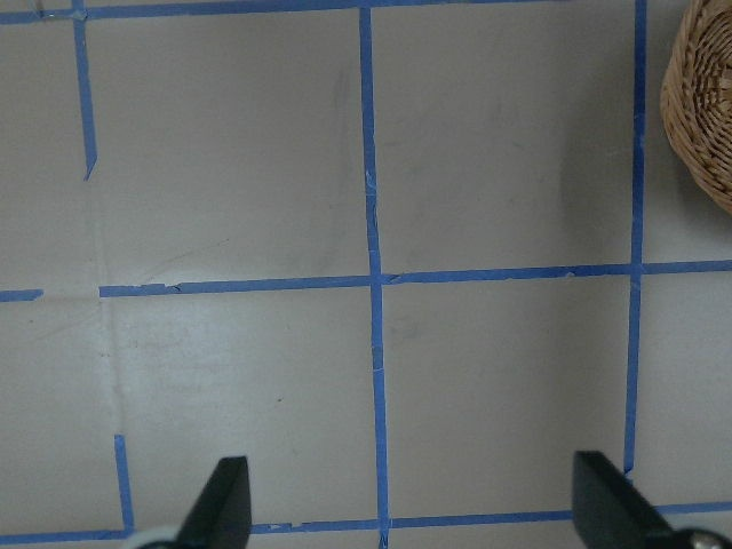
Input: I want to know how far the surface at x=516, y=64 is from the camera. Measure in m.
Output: 0.454
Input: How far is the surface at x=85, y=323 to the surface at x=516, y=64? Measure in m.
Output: 0.444
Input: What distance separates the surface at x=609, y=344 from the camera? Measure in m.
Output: 0.489
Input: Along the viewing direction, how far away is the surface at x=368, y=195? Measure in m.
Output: 0.468
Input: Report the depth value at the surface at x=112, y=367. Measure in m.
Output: 0.488
